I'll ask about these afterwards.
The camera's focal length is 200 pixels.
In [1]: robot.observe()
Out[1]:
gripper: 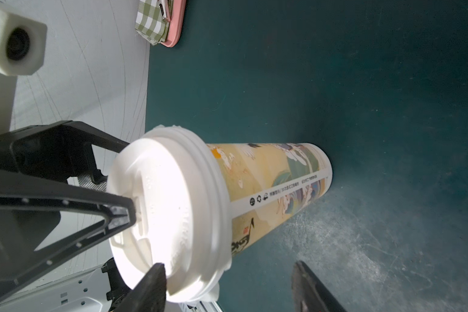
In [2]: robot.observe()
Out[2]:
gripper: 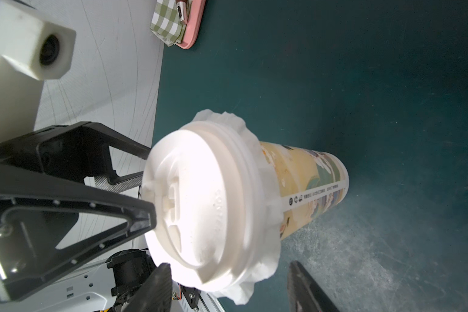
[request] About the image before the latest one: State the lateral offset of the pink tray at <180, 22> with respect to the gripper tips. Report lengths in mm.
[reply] The arm's lateral step to align the jaws with the pink tray at <180, 22> is 87 mm left.
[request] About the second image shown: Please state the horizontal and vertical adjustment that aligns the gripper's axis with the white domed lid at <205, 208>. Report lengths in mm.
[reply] Aiming the tool tip at the white domed lid at <205, 208> without moving forward requires 9 mm left and 21 mm up.
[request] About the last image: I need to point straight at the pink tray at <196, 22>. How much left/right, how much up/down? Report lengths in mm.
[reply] To center the pink tray at <196, 22> on the tool axis, the gripper moves 56 mm left and 137 mm up.
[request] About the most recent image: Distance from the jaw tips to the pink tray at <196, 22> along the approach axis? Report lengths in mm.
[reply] The gripper's remaining advance to be level with the pink tray at <196, 22> is 421 mm.
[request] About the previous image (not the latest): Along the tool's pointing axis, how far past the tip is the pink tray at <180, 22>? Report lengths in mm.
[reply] In the gripper's forward direction, the gap from the tips to the pink tray at <180, 22> measures 415 mm.
